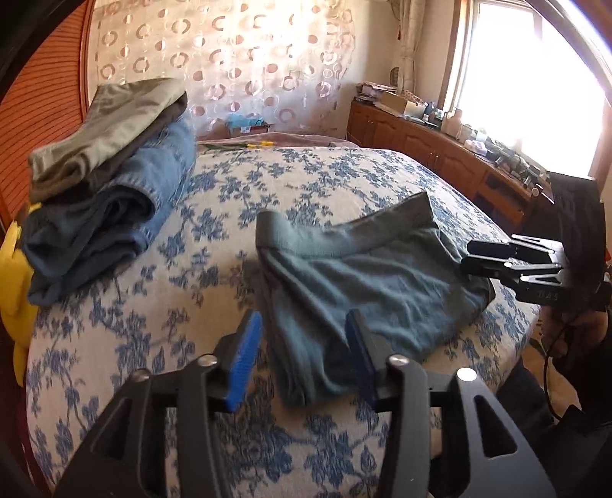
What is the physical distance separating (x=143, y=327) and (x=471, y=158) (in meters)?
1.581

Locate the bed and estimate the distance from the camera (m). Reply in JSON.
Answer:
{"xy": [115, 345], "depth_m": 0.123}

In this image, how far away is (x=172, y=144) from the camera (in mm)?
191

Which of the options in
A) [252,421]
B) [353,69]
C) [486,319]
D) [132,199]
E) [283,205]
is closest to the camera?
[252,421]

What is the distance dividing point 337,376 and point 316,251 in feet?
0.315

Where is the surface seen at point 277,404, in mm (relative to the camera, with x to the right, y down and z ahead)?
(-16, 91, 121)

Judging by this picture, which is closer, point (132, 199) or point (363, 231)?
point (132, 199)

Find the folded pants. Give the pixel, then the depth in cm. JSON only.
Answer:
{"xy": [367, 291], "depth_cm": 16.6}

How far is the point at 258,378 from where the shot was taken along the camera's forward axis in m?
0.132

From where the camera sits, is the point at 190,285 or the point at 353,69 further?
the point at 353,69

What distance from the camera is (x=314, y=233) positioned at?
0.197m

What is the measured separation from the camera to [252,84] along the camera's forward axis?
5.158 ft

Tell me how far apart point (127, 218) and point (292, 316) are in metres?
0.151

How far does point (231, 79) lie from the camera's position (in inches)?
58.05

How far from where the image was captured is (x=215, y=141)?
1193mm

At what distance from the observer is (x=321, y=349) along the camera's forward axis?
0.133 meters

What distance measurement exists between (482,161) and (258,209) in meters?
1.398

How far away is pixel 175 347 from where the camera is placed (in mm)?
136

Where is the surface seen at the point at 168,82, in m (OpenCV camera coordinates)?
(-0.171, -0.215, 0.197)
